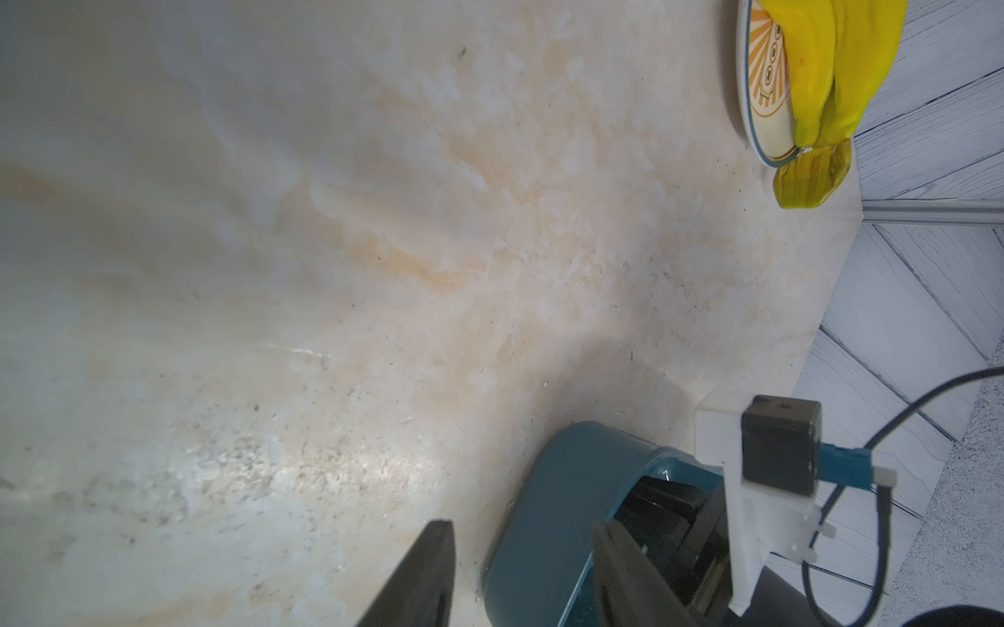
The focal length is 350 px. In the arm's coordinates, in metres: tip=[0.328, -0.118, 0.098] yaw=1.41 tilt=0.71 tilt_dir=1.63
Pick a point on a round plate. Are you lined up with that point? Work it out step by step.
Round plate: pixel (761, 59)
Spot straight below the gripper: (389, 397)
Gap right in the image ≈ 0.294 m
Gap up in the image ≈ 0.170 m
Image right, in the arm's axes = (cos(yaw), sin(yaw)) = (cos(1.41), sin(1.41)) = (0.160, 0.987)
Image up, in the arm's axes = (-sin(yaw), cos(yaw)) = (-0.987, 0.160)
Move = gap right · image right + gap up · image up = 0.294 · (0.160, 0.987) + 0.170 · (-0.987, 0.160) = (-0.121, 0.317) m
New position = tip + move = (0.328, -0.118) + (-0.121, 0.317) = (0.207, 0.199) m
Length of the move = √((-0.121)² + 0.317²) = 0.339 m
Lined up (within 0.02 m)? 0.339 ≥ 0.02, so no
